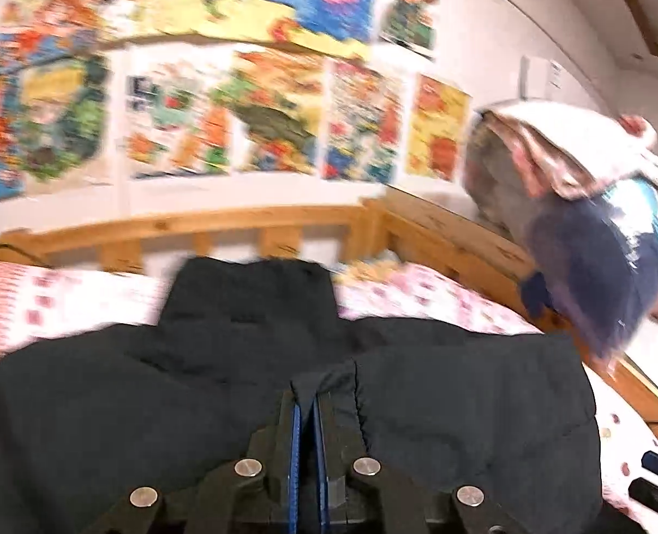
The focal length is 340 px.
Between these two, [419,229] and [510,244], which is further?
[419,229]

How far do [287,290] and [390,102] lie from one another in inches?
33.87

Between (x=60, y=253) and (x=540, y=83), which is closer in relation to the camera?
(x=60, y=253)

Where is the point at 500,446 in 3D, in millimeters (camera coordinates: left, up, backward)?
(-93, -91, -142)

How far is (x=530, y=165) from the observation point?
49.8 centimetres

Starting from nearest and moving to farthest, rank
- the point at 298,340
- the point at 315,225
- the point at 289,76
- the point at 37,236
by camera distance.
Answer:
the point at 298,340, the point at 37,236, the point at 289,76, the point at 315,225

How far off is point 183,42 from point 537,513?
1000 mm

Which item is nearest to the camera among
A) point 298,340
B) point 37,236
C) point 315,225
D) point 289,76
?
point 298,340

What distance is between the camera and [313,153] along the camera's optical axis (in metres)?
0.959

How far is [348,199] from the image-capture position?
1.074 metres

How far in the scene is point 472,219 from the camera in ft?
2.651

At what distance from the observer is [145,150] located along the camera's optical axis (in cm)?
73.3

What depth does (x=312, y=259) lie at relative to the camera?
42.24 inches

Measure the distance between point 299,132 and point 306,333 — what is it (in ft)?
2.325

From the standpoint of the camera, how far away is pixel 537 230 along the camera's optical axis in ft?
1.706

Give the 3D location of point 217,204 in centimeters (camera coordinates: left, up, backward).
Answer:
(30.4, 17.9, -88.8)

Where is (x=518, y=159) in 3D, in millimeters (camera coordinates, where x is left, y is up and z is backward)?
(-342, 204, -520)

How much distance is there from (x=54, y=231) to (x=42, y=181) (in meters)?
0.144

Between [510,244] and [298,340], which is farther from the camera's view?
[510,244]

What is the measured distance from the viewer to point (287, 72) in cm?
81.6

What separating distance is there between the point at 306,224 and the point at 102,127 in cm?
64.5

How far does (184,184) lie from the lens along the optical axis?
82.2cm

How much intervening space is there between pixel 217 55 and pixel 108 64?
28.0 cm
